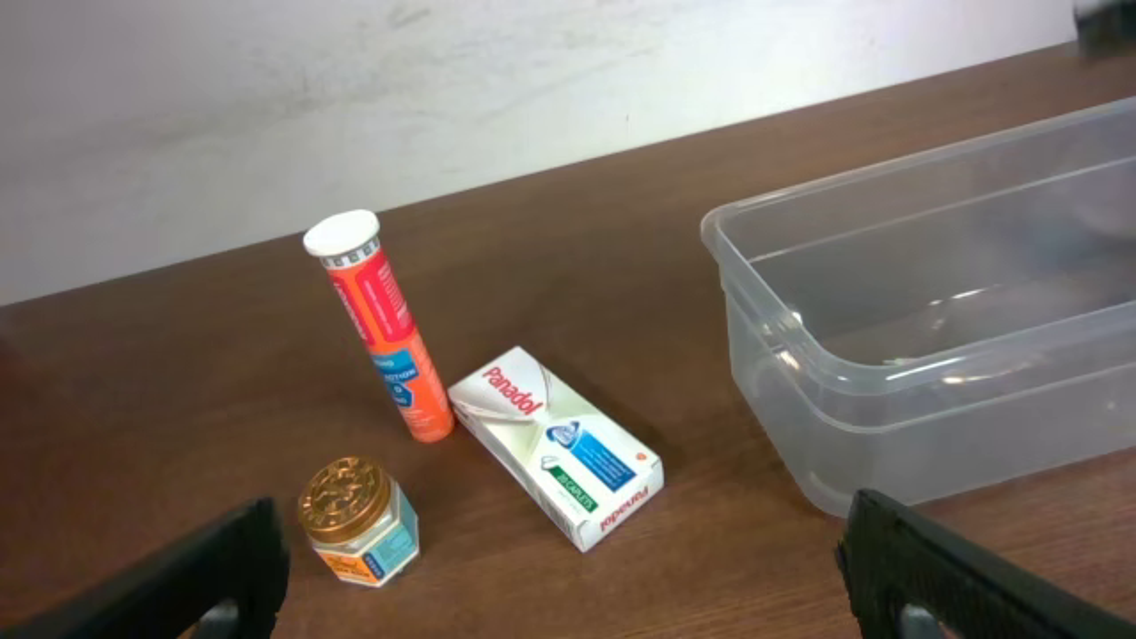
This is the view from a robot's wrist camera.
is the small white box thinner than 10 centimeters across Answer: Yes.
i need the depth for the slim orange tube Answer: Around 25.5 centimeters.
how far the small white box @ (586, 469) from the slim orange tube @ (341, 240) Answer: Around 15.1 centimeters.
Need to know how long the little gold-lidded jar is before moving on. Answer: Around 5.8 centimeters.
